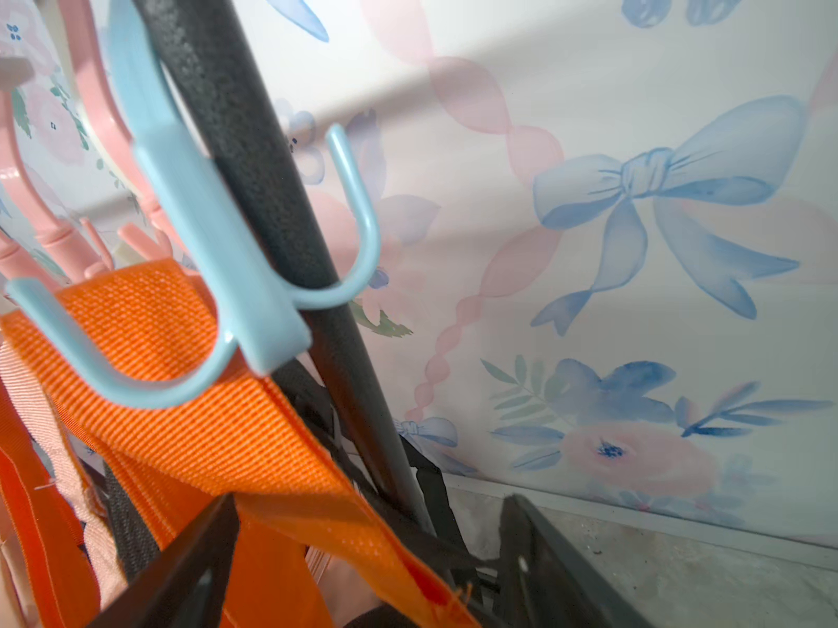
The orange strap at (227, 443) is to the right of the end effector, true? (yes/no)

no

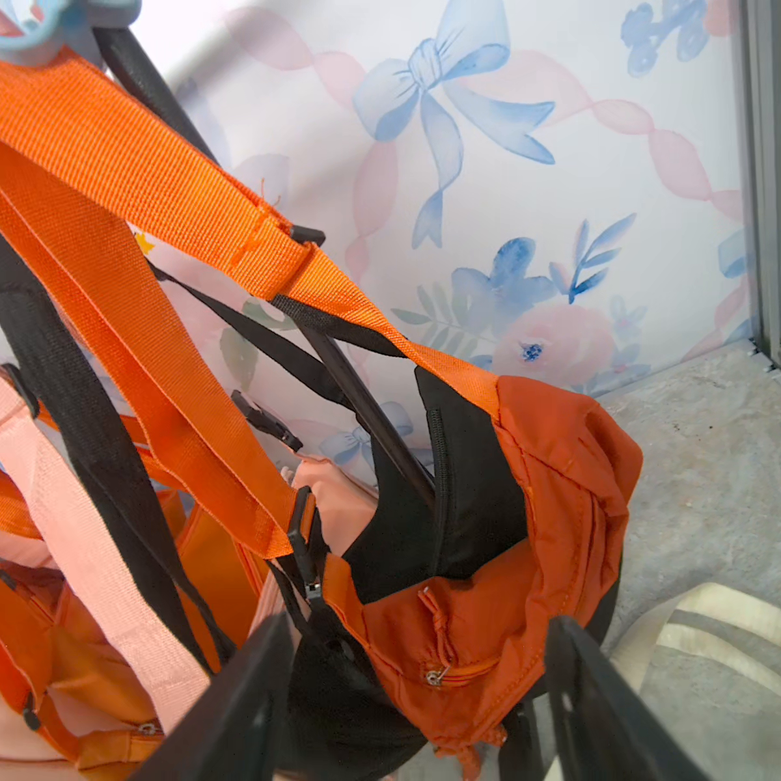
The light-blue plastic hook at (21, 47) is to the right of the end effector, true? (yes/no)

no

